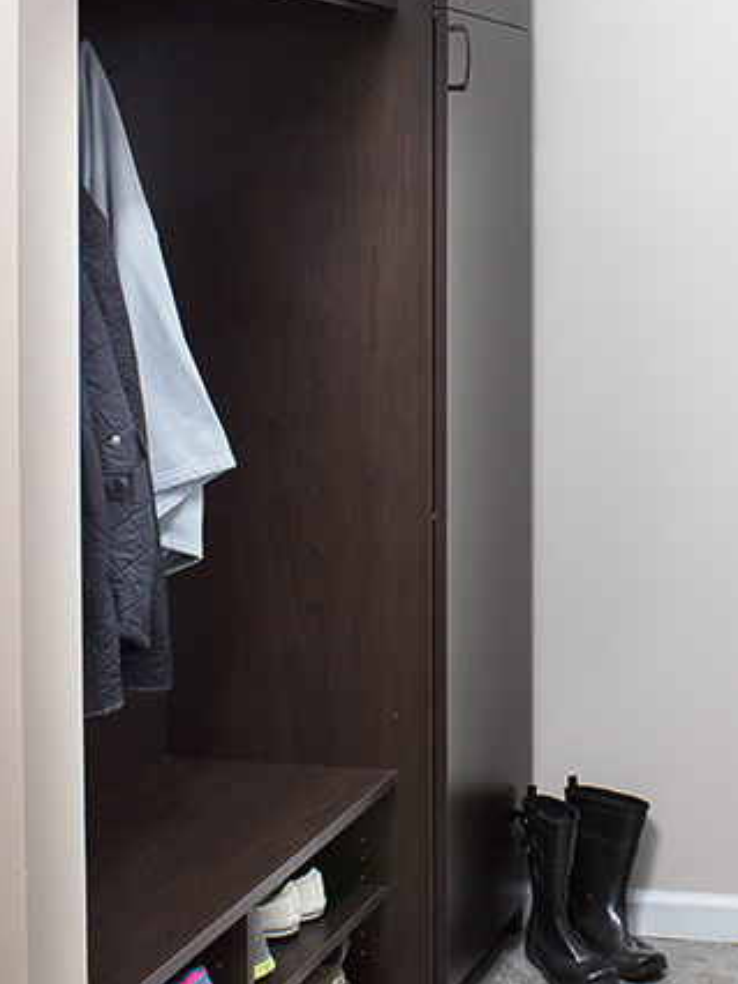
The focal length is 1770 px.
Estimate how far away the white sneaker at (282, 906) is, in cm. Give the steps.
Edges: (286, 882), (286, 938)
Physical size across the view ≈ 7.7 cm
Size in the image = 938 − 882 = 56 px
Distance from the camera = focal length × physical size / size in the image = 1770 × 7.7 / 56 = 243.4 cm
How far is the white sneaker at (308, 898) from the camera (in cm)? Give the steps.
Edges: (306, 871), (316, 920)
Physical size across the view ≈ 7.1 cm
Size in the image = √((316 − 306)² + (920 − 871)²) = 50 px
Distance from the camera = focal length × physical size / size in the image = 1770 × 7.1 / 50 = 251.3 cm
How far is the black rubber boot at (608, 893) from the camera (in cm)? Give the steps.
Edges: (601, 787), (624, 982)
Physical size across the view ≈ 32.5 cm
Size in the image = √((624 − 601)² + (982 − 787)²) = 196 px
Distance from the camera = focal length × physical size / size in the image = 1770 × 32.5 / 196 = 293.5 cm
